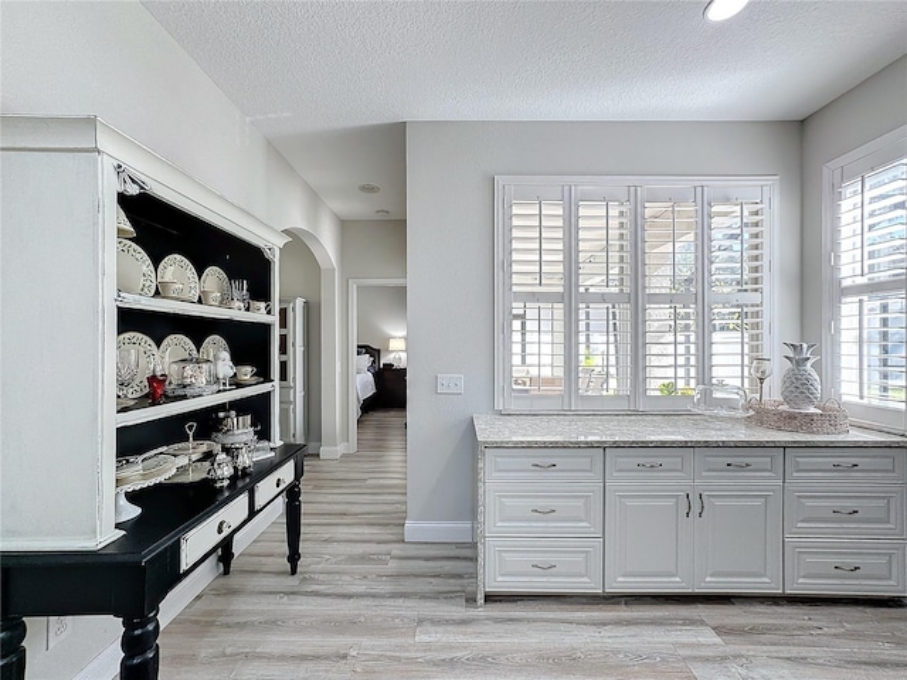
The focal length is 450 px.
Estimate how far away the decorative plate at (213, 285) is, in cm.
244.9
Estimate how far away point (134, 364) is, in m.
1.980
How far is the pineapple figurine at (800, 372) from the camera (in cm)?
252.1
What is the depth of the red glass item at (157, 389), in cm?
173.0
